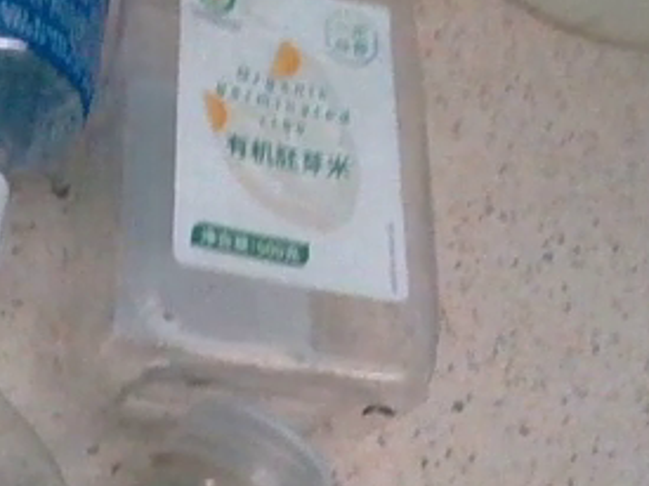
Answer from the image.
For the spot at (265, 46) versus the spot at (154, 253), the deeper object is the spot at (265, 46).
The square bottle located at (279, 147) is at a depth of 9 in.
The distance separating the spot at (371, 79) and the spot at (154, 253) is roughly 3 in.
Comparing how far the spot at (291, 253) and the spot at (371, 79) are from the camera, the farther is the spot at (371, 79).
The spot at (381, 291) is at a depth of 9 in.
In this image, the depth of the spot at (333, 381) is roughly 8 in.
